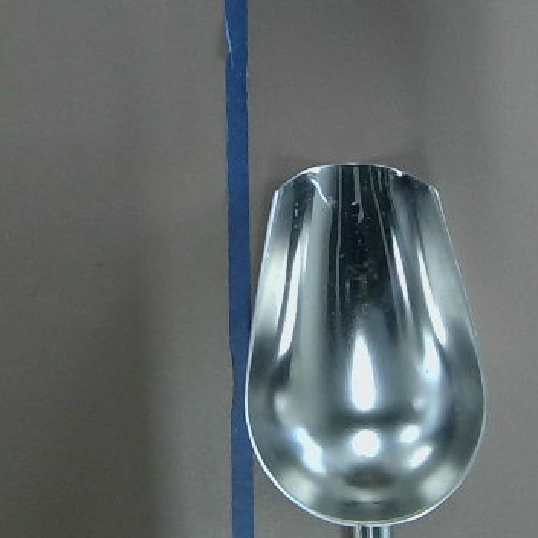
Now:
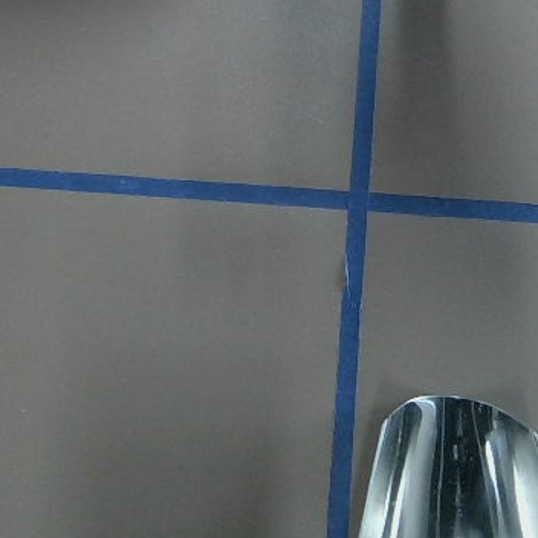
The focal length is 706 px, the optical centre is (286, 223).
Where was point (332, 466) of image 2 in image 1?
[228, 248]
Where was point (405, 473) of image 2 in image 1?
[301, 246]
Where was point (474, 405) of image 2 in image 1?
[372, 170]
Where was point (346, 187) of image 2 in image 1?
out of view
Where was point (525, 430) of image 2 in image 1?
[425, 189]
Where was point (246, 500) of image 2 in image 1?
[141, 290]
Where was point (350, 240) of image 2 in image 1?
[229, 1]
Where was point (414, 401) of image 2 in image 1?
[308, 171]
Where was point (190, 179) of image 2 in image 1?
out of view
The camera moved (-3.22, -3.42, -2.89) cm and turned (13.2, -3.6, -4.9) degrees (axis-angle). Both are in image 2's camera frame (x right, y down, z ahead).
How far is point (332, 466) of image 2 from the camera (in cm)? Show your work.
In image 1: (228, 248)
Lens distortion: small
With the camera's turn undone = (228, 248) rotated by (-13.2, 3.6, 4.9) degrees = (262, 411)
Disparity in x = 262 - 332 = -70 px
Pixels from centre = 262 - 286 = -24 px
Depth = (focal length * move right - pixels from centre * move ahead) / disparity = (706 * (-3.22) - (-24) * (-2.89)) / (-70) = (-2273.32 - 69.36) / (-70) = -2342.68 / (-70) = 33.5 cm
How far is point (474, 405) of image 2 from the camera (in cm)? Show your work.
In image 1: (372, 170)
Lens distortion: small
With the camera's turn undone = (372, 170) rotated by (-13.2, 3.6, 4.9) degrees = (416, 343)
Disparity in y = 343 - 405 = -62 px
Pixels from centre = 343 - 223 = 120 px
Depth = (focal length * move down - pixels from centre * move ahead) / disparity = (706 * (-3.42) - 120 * (-2.89)) / (-62) = (-2414.52 - (-346.8)) / (-62) = -2067.72 / (-62) = 33.4 cm
